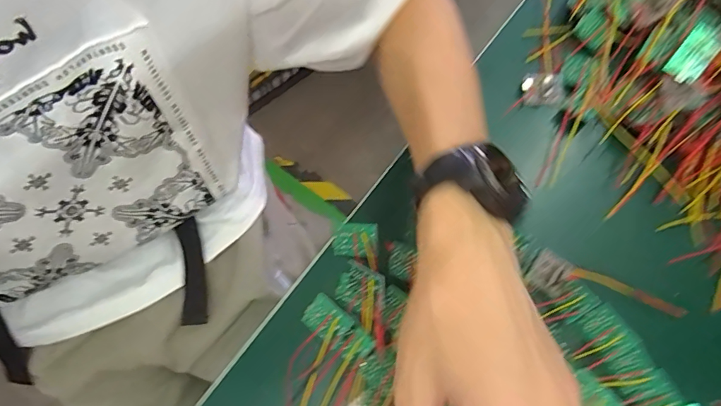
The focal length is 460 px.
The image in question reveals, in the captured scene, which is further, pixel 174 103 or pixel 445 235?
pixel 174 103

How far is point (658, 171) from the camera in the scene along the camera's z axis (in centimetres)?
38.3

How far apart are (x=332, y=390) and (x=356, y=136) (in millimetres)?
923

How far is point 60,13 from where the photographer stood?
0.240m

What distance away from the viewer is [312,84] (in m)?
1.208

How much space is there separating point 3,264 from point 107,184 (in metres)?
0.093

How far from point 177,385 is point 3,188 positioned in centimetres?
26.2

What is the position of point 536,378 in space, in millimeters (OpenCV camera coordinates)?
(75, 76, 193)

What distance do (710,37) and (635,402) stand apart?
0.291m

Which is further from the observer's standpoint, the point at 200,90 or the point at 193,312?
the point at 193,312

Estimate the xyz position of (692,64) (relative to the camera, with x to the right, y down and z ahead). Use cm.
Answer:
(26.8, -11.1, 38.2)

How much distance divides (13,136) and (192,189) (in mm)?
136

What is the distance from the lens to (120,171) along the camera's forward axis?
349mm

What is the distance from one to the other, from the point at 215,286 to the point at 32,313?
172 mm

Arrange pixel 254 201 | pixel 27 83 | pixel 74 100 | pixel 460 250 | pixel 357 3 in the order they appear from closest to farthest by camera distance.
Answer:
pixel 460 250, pixel 27 83, pixel 74 100, pixel 357 3, pixel 254 201

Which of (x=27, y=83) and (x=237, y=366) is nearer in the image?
(x=27, y=83)

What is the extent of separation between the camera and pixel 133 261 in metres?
0.437

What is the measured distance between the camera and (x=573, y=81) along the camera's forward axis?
429 millimetres

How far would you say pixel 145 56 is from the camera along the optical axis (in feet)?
0.958

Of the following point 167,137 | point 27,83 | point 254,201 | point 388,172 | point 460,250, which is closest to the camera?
point 460,250

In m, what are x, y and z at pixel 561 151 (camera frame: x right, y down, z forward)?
(0.176, -0.044, 0.408)

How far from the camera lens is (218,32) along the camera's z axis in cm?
31.2

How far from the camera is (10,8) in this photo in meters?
0.221
